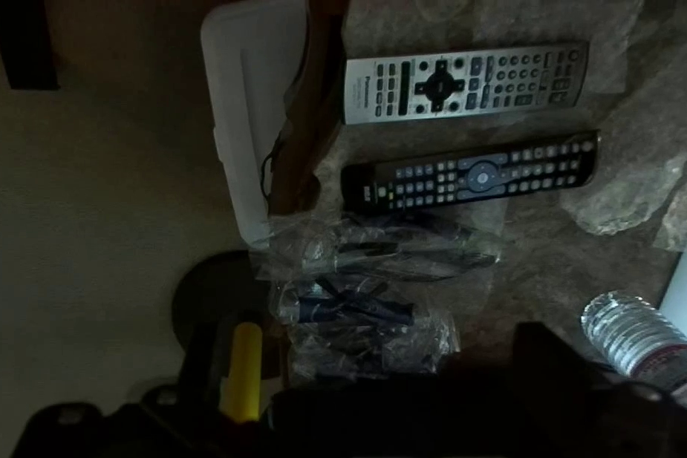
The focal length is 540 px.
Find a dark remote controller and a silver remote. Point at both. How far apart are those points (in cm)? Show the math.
Dark remote controller: at (471, 174), depth ≈ 45.8 cm
Silver remote: at (465, 84), depth ≈ 42.2 cm
Offset in the image plane ≈ 6.6 cm
Depth offset = 45.8 - 42.2 = 3.6 cm
Total distance = √(offset in the image plane² + depth offset²) = √(6.6² + 3.6²) = 7.5 cm
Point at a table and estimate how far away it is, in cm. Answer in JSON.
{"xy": [538, 286], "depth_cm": 54.1}
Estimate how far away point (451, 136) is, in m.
0.458
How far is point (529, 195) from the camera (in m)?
0.501
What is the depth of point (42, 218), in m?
1.120
